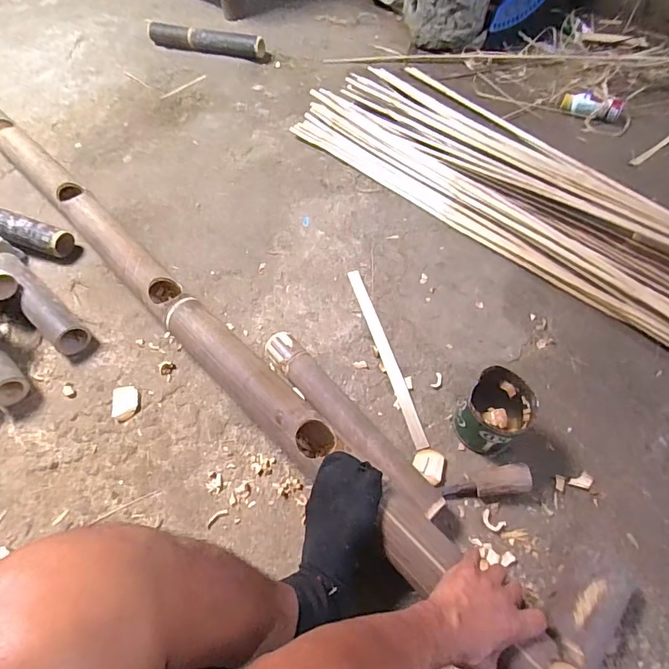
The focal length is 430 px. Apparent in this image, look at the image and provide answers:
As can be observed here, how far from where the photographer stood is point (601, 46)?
4.177 ft

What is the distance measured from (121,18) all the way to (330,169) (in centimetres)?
121.0

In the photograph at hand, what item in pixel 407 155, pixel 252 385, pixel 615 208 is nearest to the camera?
pixel 252 385

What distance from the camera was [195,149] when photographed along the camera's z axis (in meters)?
1.180

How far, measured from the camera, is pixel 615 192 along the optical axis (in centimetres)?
91.8

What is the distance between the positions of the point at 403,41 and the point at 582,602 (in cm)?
152.4

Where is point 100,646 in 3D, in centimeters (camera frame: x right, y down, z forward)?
(-11.3, 15.1, 21.0)

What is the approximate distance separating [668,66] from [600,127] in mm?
310

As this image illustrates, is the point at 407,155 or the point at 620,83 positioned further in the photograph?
the point at 620,83

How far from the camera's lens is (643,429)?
70.6 cm

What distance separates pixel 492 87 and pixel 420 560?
1.253 meters

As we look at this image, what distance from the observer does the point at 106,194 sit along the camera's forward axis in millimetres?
1091

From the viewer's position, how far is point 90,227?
2.882 feet

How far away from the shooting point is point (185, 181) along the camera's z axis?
1.103 metres

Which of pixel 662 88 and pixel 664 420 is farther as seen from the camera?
pixel 662 88

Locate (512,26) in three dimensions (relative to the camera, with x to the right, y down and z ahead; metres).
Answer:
(0.553, -0.956, 1.345)

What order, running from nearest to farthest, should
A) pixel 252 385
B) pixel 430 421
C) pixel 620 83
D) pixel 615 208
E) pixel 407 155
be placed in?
pixel 252 385, pixel 430 421, pixel 615 208, pixel 407 155, pixel 620 83

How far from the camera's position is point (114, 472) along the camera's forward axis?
0.714 meters

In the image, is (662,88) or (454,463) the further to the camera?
(662,88)

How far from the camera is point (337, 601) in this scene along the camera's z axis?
0.507m

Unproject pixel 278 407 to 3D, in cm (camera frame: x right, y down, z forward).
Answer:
(-8.3, 10.9, 64.4)

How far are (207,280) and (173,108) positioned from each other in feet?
2.333

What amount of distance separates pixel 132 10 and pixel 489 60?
4.394 ft
